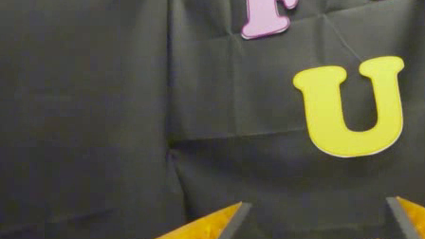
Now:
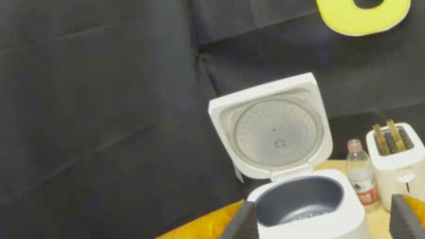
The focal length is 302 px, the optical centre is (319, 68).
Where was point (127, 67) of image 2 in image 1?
[92, 147]
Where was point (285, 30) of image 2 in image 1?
[268, 142]
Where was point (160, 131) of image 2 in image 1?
[118, 221]
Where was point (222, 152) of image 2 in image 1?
out of view
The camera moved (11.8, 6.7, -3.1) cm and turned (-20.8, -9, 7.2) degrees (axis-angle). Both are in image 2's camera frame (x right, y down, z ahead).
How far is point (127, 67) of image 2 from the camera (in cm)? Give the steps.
In image 1: (92, 147)
Lens distortion: too large to triangulate
Estimated depth: about 89.9 cm
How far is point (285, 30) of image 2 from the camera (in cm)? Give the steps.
In image 1: (268, 142)
Lens distortion: too large to triangulate
Estimated depth: about 107.4 cm
